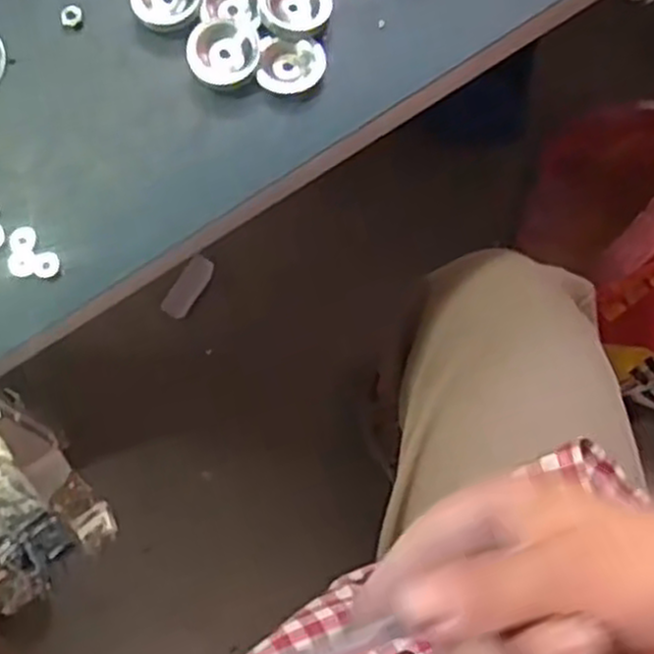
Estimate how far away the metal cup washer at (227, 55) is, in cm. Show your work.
Edge pixels: (185, 54), (260, 54)
Real span ≈ 3.6 cm
Span in pixels = 260 − 185 = 75 px
Focal length ≈ 780 px
Distance = focal length × real span ÷ span in pixels = 780 × 3.6 ÷ 75 = 37.4 cm
